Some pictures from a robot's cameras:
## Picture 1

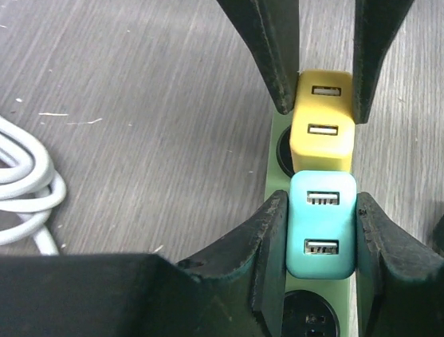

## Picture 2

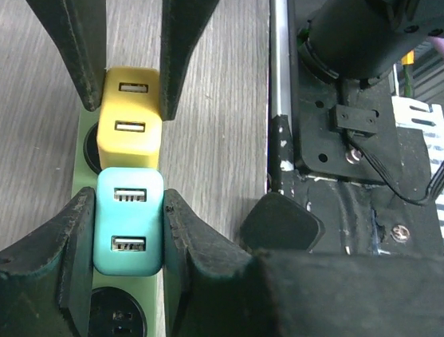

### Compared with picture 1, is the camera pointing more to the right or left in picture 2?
right

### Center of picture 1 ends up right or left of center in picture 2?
left

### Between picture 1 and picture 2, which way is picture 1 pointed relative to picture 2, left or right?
left

